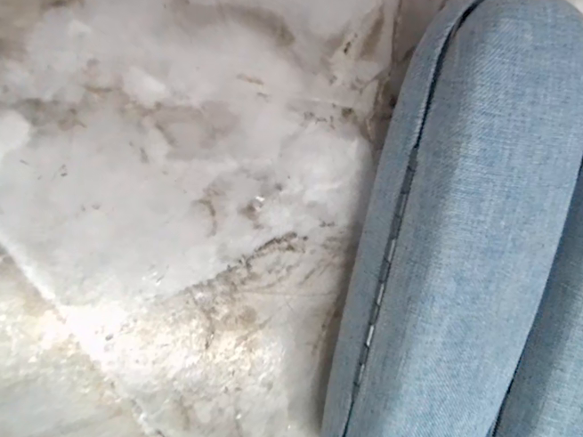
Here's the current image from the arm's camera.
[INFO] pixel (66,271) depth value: 15.3 cm
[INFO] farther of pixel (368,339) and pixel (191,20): pixel (368,339)
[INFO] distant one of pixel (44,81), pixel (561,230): pixel (561,230)
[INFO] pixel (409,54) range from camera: 17.4 cm
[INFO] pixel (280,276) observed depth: 18.3 cm
